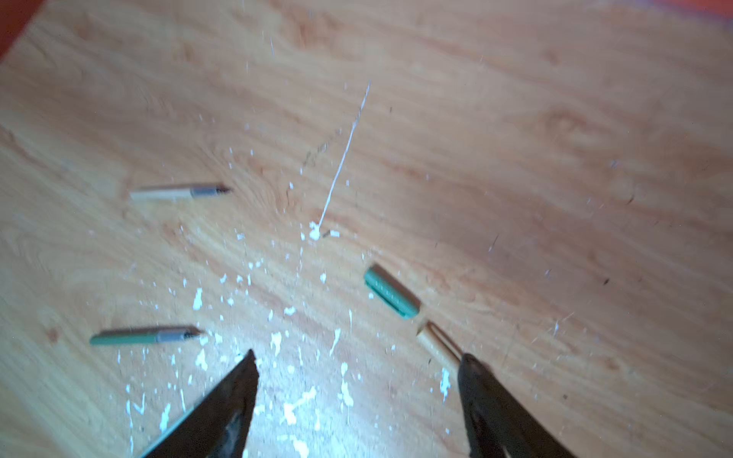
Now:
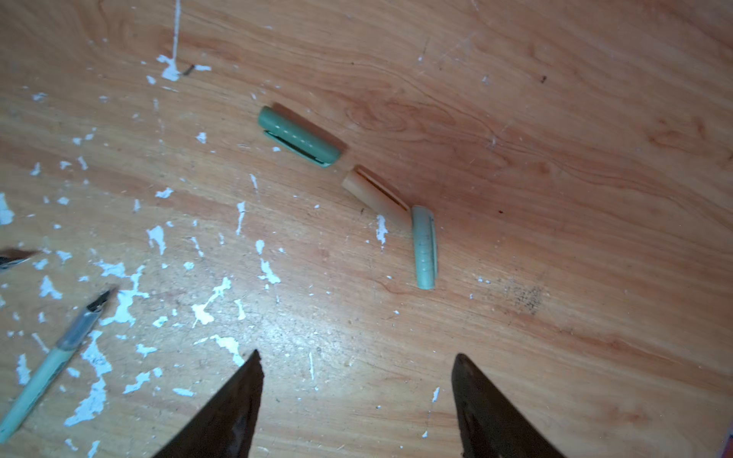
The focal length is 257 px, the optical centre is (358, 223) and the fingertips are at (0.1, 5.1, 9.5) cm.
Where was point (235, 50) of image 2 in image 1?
[357, 225]
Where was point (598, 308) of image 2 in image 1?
out of view
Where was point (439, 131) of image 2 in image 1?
[503, 307]
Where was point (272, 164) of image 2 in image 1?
[366, 306]
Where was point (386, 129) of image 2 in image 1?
[457, 297]
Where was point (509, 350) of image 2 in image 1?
out of view
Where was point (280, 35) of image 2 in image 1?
[387, 220]
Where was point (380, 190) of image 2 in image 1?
[448, 348]
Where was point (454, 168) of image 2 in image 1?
[517, 343]
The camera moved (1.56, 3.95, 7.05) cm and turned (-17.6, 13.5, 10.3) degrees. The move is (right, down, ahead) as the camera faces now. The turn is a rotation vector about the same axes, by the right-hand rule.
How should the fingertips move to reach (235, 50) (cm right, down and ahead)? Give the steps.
Same point in image 1: (357, 225)
Lens distortion: small, but non-square pixels can throw off triangulation
Estimated depth ≈ 17.6 cm
Right of the camera ≈ -8.4 cm
Down from the camera ≈ -11.1 cm
Offset = (right, down, depth) − fingertips = (-8.4, -11.1, 17.6) − (0.1, 5.1, 9.5) = (-8.5, -16.2, 8.1) cm
Between the fingers? no
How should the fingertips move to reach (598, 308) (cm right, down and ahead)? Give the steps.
Same point in image 1: out of view, so can't triangulate
Estimated depth ≈ 22.0 cm
Right of the camera ≈ 20.6 cm
Down from the camera ≈ 6.8 cm
Offset = (right, down, depth) − fingertips = (20.6, 6.8, 22.0) − (0.1, 5.1, 9.5) = (20.5, 1.7, 12.5) cm
Between the fingers? no
